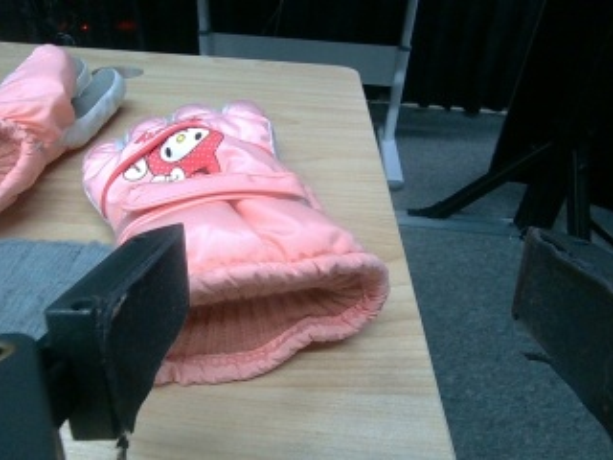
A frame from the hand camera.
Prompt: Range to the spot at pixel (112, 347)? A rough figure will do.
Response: 63 mm, roughly.

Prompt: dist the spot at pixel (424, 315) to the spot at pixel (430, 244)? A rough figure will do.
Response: About 285 mm.

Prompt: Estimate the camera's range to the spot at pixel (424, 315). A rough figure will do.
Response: Looks like 991 mm.

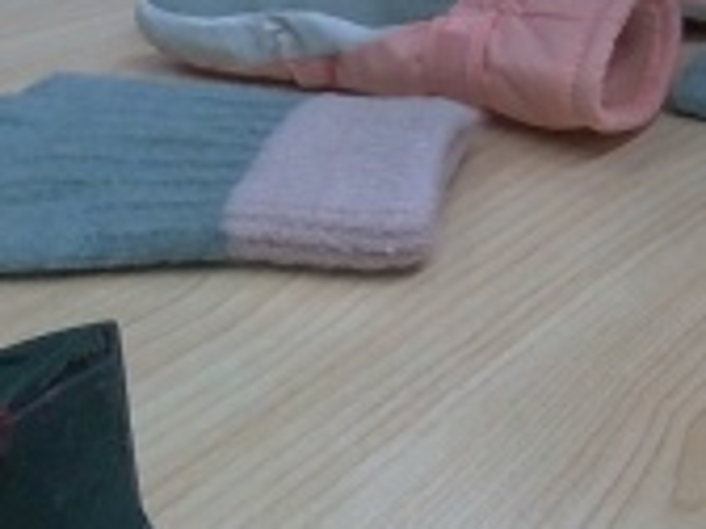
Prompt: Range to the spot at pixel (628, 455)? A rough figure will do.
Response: 174 mm, roughly.

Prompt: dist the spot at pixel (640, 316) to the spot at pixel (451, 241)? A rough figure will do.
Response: About 58 mm.

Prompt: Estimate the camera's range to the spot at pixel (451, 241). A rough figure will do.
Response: Looks like 247 mm.

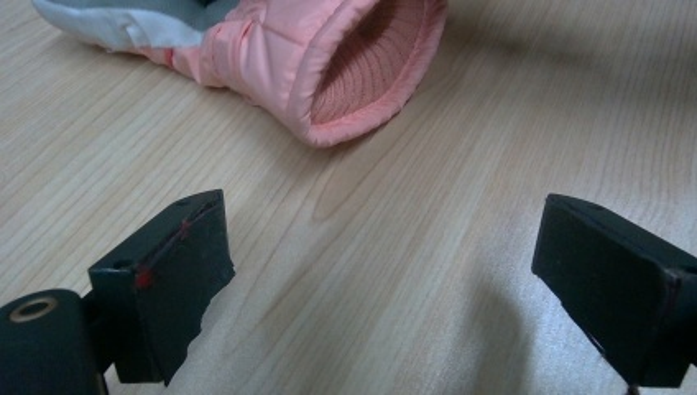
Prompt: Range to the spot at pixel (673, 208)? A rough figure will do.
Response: 117 mm, roughly.

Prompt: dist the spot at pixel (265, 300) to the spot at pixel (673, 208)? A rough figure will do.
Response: About 137 mm.

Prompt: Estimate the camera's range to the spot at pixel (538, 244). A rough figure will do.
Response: Looks like 90 mm.

